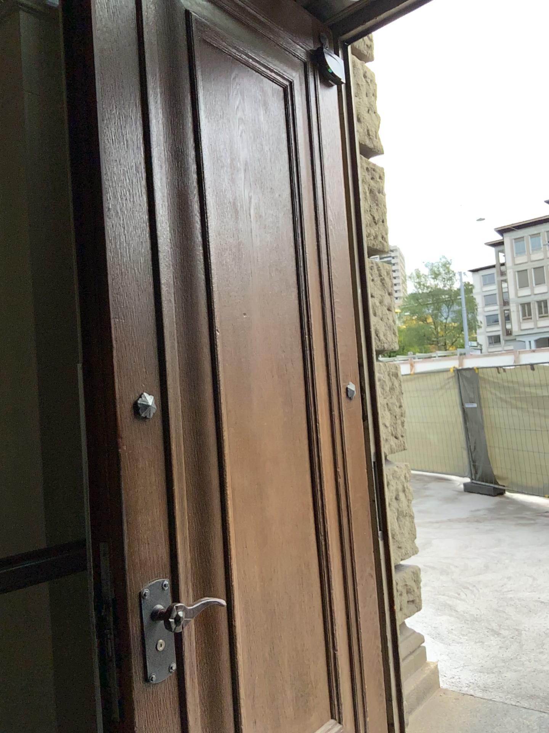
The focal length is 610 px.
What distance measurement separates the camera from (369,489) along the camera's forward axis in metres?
2.23

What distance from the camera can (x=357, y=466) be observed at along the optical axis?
7.10 ft

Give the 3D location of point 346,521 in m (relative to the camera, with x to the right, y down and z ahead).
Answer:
(0.24, 0.53, 2.08)

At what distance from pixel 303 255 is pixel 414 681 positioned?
7.19 feet

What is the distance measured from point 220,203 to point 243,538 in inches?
36.3

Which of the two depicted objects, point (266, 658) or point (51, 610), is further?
point (51, 610)

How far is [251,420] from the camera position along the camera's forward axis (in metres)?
1.74

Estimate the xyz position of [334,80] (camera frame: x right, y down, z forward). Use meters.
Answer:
(0.22, -1.07, 2.31)

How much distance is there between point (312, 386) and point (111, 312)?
31.8 inches

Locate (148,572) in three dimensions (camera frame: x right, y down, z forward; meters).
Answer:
(-0.29, 0.47, 1.38)

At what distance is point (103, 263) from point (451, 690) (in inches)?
106

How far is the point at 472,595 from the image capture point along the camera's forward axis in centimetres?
438

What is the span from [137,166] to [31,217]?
3.13 ft

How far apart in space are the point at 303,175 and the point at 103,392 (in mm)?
1105

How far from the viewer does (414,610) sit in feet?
13.4

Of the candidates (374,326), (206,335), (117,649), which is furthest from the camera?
(374,326)

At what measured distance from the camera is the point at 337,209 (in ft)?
7.35

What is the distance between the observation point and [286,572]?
70.8 inches

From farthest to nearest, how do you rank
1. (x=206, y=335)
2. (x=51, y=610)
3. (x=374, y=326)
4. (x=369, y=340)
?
(x=374, y=326) > (x=369, y=340) > (x=51, y=610) > (x=206, y=335)

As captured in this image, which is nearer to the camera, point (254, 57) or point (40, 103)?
point (254, 57)

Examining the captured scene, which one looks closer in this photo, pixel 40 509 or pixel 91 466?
pixel 91 466

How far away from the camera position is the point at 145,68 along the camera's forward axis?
1520mm

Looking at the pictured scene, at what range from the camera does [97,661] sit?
1343 millimetres
